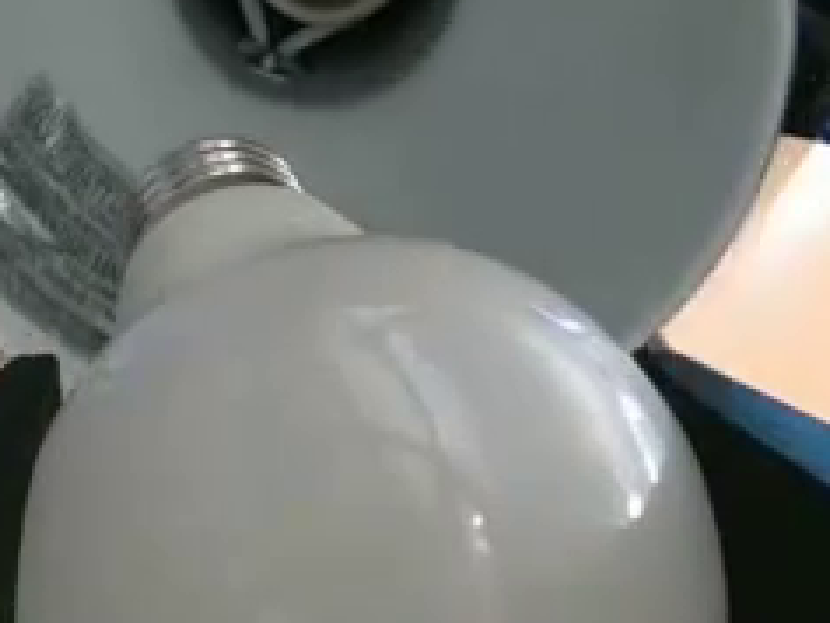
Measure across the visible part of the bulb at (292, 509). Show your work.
True size ~ 4.9 cm
Edges: (29, 509), (705, 509)
Size in pixels = 705 - 29 = 676 px
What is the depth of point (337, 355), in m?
0.078
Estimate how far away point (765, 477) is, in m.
0.082
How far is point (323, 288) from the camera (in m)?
0.082
